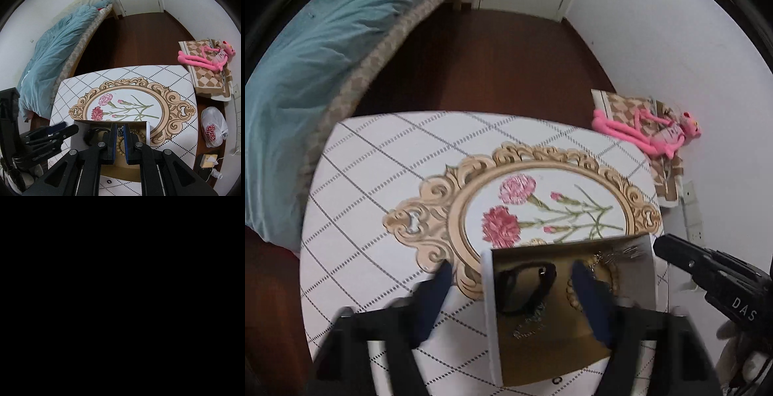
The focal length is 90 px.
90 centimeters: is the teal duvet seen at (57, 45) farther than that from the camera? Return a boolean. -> False
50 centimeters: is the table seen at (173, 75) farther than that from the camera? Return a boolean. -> False
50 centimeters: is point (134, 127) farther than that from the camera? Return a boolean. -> False
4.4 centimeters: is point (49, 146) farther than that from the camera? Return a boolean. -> True
